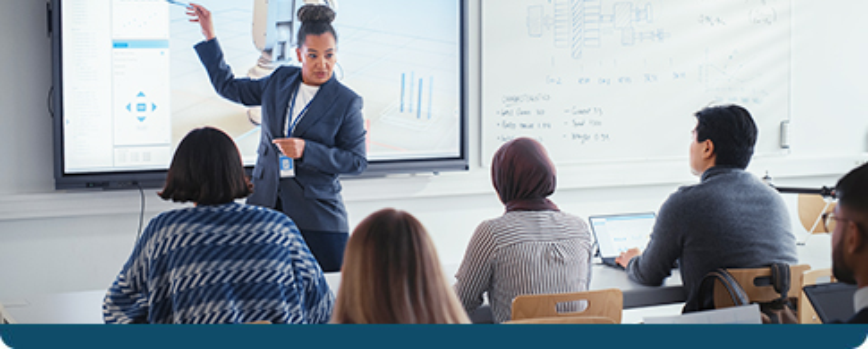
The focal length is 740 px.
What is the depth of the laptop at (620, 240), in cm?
291.2
